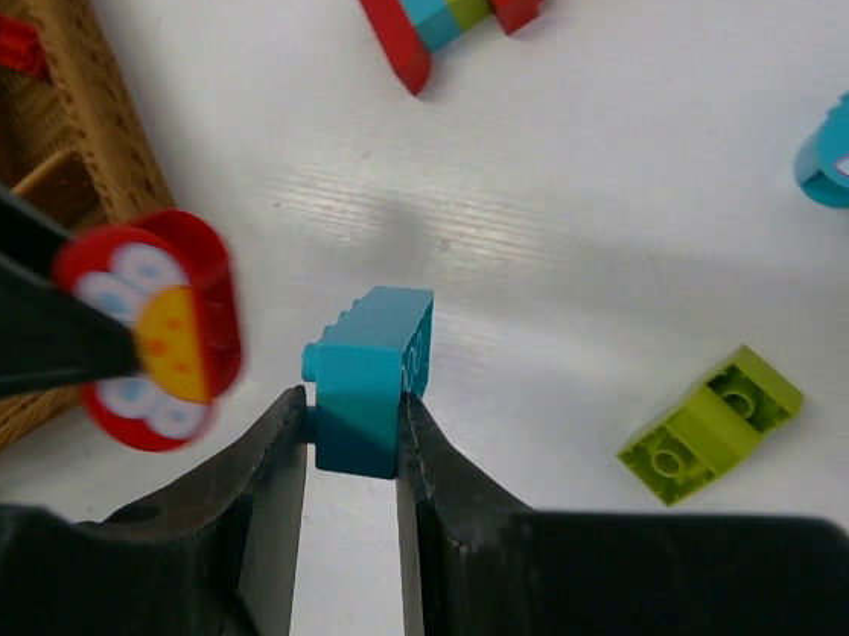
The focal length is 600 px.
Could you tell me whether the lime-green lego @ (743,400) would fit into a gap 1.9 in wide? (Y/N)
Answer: Y
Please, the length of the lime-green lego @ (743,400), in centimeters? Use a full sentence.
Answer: In real life, the lime-green lego @ (743,400) is about 7.2 cm long.
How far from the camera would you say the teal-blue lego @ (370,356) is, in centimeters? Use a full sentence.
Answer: In camera coordinates, the teal-blue lego @ (370,356) has a depth of 13.1 cm.
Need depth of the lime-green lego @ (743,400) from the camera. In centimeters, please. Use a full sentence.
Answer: The range from the camera to the lime-green lego @ (743,400) is 25.1 cm.
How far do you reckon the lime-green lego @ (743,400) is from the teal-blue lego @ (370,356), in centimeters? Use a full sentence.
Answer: From the lime-green lego @ (743,400) to the teal-blue lego @ (370,356) it is 19.9 cm.
